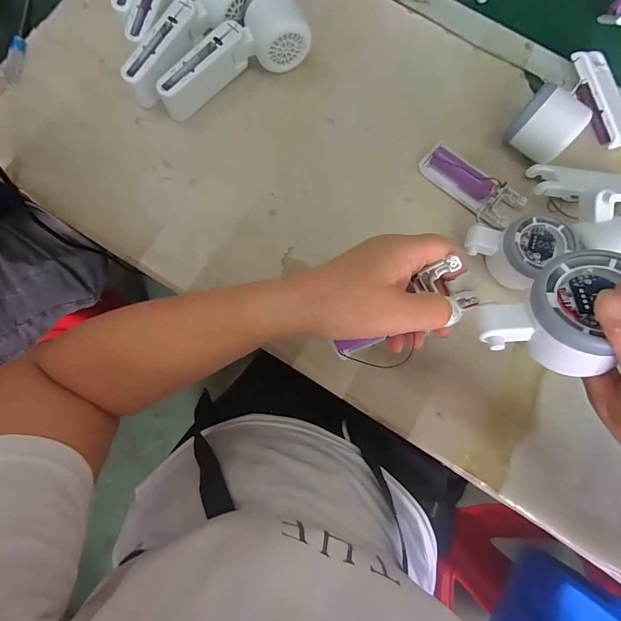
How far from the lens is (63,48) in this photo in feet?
1.219

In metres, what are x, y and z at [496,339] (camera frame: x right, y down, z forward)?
(0.109, 0.017, 0.220)

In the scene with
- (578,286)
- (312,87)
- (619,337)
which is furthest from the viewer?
(312,87)

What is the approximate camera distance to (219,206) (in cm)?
36.0

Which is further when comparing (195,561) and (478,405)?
(478,405)

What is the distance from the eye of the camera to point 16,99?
1.194 ft

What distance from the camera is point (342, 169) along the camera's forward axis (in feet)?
1.240

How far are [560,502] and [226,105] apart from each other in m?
0.490

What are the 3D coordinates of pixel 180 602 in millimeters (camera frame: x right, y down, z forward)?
(-64, 143, 184)

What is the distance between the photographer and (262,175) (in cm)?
36.5

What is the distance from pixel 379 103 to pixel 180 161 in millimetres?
220

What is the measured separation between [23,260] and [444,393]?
0.549m

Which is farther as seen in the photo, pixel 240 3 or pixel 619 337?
pixel 240 3

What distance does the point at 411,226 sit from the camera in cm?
37.4

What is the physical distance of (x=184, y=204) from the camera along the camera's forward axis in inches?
14.27

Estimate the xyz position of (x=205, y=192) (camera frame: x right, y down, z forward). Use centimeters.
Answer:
(-10.5, -11.8, 36.5)

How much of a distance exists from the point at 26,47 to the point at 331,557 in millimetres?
555

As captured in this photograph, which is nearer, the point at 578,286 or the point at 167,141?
the point at 578,286

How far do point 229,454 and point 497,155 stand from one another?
1.348ft

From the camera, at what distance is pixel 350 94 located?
1.286 feet

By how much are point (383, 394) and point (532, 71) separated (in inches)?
15.21

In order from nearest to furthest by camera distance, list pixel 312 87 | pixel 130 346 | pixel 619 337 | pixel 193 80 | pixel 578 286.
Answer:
pixel 619 337
pixel 578 286
pixel 130 346
pixel 193 80
pixel 312 87

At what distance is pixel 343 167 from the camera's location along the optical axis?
378 millimetres
